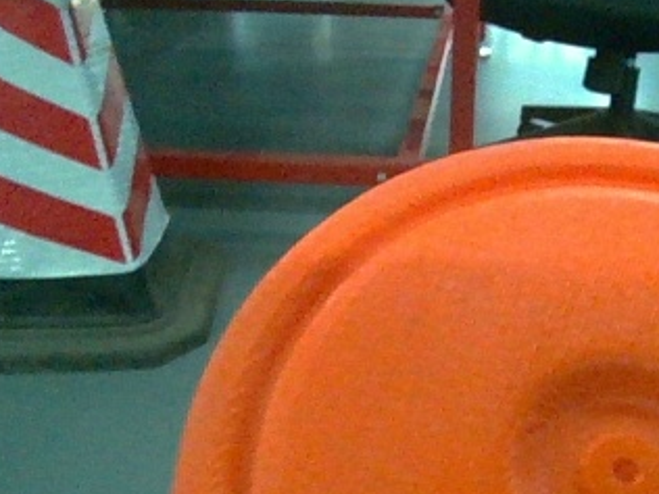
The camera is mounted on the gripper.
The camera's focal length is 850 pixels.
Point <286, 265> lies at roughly 3 inches from the camera.
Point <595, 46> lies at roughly 50 inches from the camera.
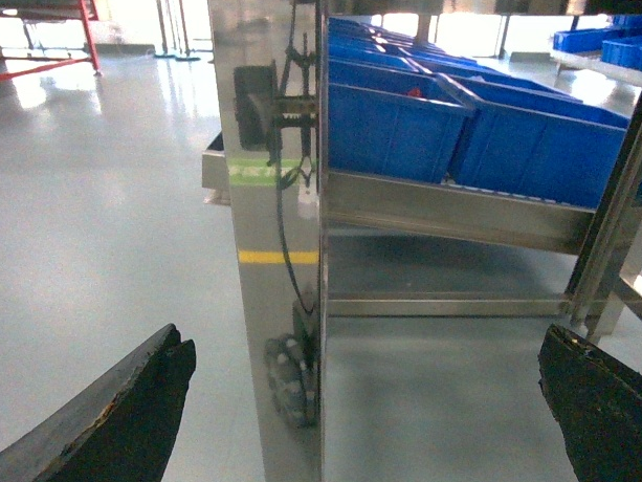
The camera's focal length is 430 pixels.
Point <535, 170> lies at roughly 34 inches from the camera.
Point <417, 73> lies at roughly 43 inches from the camera.
